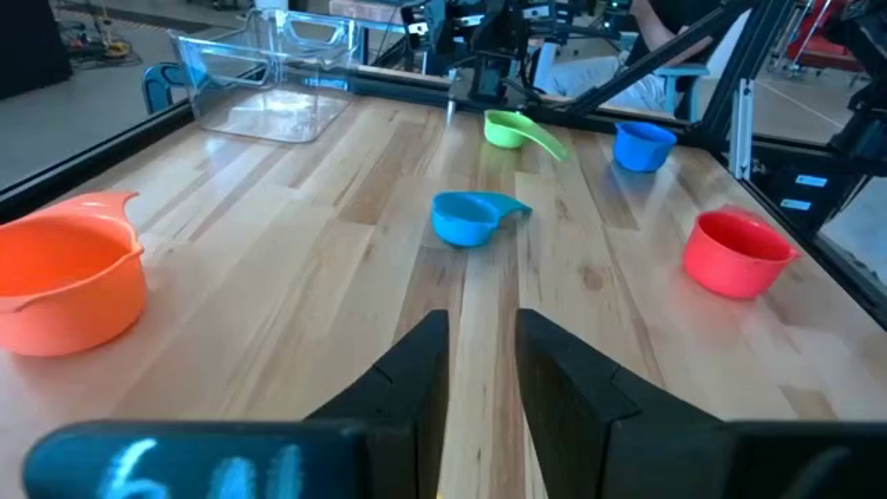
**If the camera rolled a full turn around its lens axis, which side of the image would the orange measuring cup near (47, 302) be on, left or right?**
left

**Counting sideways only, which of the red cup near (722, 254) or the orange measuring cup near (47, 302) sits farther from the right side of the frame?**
the orange measuring cup

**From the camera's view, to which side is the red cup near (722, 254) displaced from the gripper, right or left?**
right

